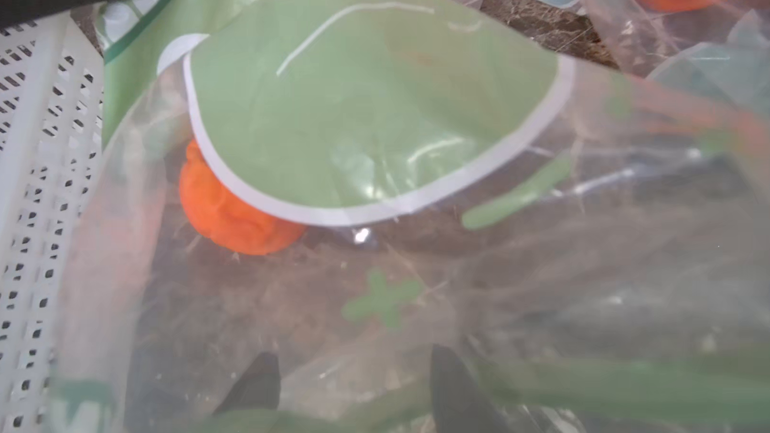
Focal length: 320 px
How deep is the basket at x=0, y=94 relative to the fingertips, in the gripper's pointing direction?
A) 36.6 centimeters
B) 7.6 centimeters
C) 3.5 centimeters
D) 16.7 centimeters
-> D) 16.7 centimeters
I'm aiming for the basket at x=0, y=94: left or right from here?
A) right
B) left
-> B) left
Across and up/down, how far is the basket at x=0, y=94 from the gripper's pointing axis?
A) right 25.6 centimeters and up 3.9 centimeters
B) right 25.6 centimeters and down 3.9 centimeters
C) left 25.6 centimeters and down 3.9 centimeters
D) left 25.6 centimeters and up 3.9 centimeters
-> D) left 25.6 centimeters and up 3.9 centimeters
